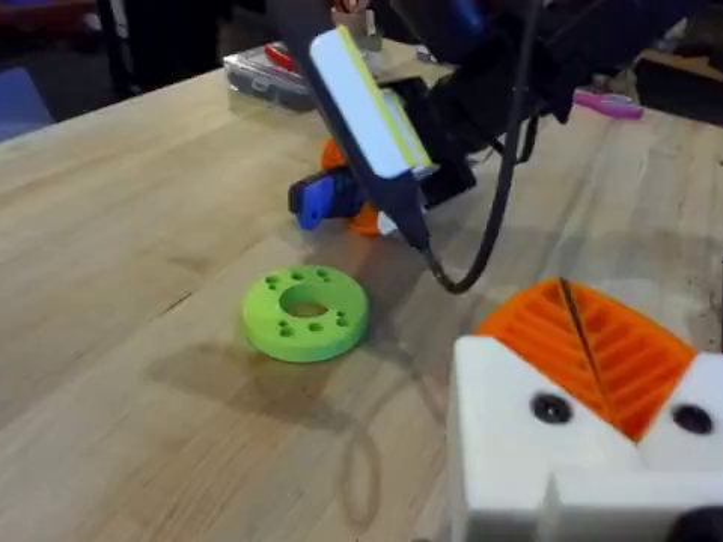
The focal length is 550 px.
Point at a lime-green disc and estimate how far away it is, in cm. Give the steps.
Pixel: (306, 303)
Edges: (243, 313), (366, 313)
Size in the image = 366 − 243 = 123 px
True size ≈ 8.4 cm
Depth = focal length × true size / size in the image = 550 × 8.4 / 123 = 37.6 cm
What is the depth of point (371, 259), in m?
0.475
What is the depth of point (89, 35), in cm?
328.1
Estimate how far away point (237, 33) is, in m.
2.552
